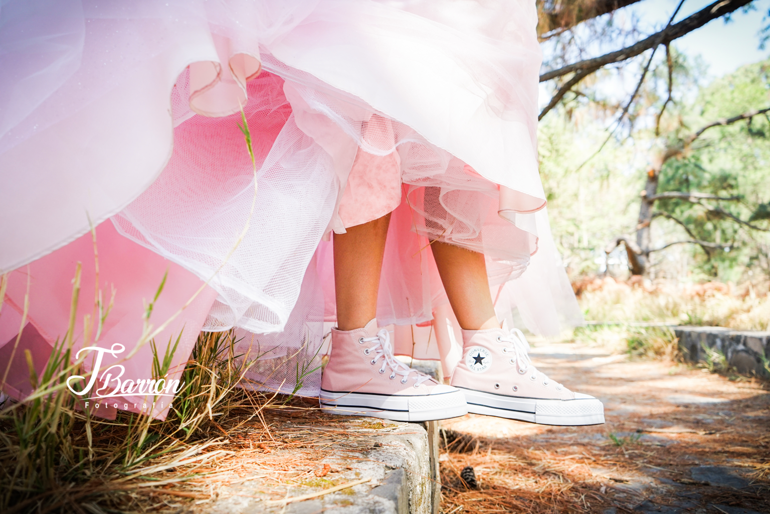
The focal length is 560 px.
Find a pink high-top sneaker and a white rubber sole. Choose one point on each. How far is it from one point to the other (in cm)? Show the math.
Pink high-top sneaker: at (516, 382), depth ≈ 91.7 cm
White rubber sole: at (537, 407), depth ≈ 89.2 cm
Offset in the image plane ≈ 4.4 cm
Depth offset = 91.7 - 89.2 = 2.5 cm
Straight-line distance = √(offset in the image plane² + depth offset²) = √(4.4² + 2.5²) = 5.1 cm
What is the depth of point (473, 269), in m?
0.99
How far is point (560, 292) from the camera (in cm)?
119.8
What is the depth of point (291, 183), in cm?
75.9
